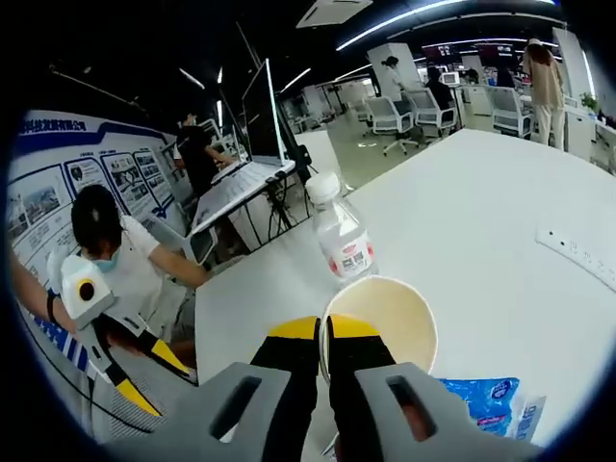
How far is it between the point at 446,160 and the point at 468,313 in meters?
0.482

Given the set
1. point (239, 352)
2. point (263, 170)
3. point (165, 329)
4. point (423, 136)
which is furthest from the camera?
point (423, 136)

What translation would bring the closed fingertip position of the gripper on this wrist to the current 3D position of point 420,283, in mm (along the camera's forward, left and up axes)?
(114, -127, -24)

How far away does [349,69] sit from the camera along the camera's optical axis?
4.288 m

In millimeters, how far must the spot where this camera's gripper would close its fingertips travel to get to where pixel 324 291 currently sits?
176

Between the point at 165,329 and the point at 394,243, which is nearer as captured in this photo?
the point at 394,243

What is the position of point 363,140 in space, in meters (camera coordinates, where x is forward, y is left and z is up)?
(3.952, -0.965, 1.777)

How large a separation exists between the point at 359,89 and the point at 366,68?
2.289 feet

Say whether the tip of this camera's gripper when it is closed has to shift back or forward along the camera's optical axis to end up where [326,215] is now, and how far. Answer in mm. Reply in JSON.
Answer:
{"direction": "forward", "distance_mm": 68}

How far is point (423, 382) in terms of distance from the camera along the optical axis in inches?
1.70

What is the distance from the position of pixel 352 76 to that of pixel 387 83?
238.8cm

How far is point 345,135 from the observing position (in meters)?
4.636

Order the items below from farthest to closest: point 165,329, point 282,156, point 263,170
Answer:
point 165,329 > point 263,170 > point 282,156

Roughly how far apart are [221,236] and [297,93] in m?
4.465

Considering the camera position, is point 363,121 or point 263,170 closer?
point 263,170

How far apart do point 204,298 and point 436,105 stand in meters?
2.794

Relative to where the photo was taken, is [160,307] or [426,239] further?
[160,307]

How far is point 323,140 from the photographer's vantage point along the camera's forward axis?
177.6 centimetres

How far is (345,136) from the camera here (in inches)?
180.24

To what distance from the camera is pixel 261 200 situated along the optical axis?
1756mm

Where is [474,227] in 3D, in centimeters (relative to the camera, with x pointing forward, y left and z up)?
(26.9, -26.6, -0.5)

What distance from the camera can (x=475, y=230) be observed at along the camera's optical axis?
0.264m

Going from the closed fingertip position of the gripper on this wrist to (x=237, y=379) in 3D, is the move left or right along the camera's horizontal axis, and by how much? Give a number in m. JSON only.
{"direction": "left", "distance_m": 0.036}

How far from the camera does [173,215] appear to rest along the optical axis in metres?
3.099

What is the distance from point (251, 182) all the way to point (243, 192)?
39 mm

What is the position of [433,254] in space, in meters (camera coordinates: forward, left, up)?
(0.270, -0.175, -0.045)

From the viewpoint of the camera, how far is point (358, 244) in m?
0.203
